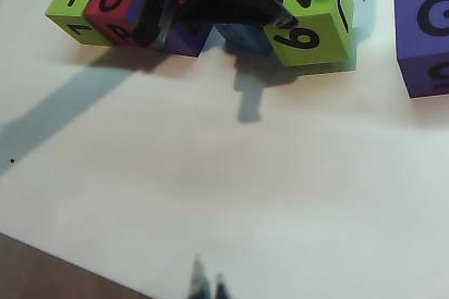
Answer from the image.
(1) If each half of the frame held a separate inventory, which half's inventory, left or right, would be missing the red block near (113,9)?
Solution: right
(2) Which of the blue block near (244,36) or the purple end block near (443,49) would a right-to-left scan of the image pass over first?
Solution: the purple end block
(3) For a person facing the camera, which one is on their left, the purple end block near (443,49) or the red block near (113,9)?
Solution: the purple end block
